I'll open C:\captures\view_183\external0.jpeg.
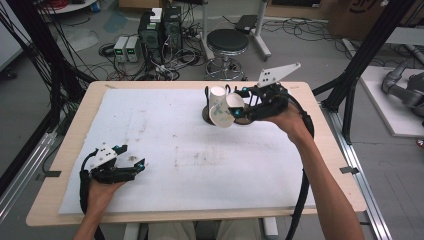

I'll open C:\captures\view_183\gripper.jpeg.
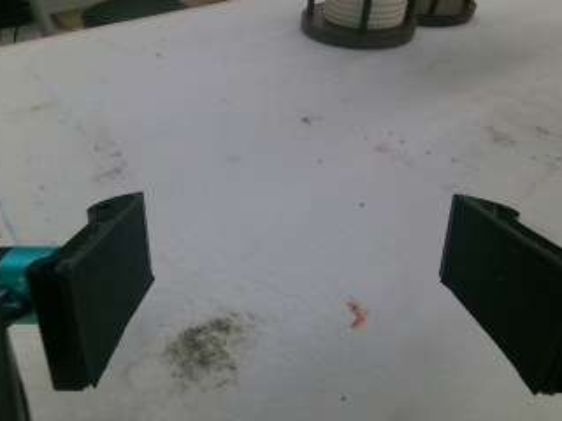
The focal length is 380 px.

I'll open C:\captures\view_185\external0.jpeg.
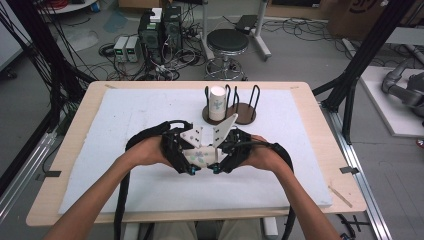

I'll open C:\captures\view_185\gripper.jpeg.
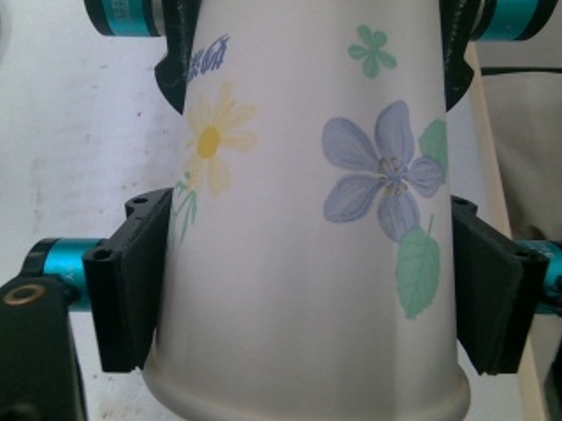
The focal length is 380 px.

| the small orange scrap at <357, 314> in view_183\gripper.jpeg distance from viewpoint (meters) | 0.138 |
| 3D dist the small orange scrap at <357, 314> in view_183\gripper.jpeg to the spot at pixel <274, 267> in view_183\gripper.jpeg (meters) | 0.036 |
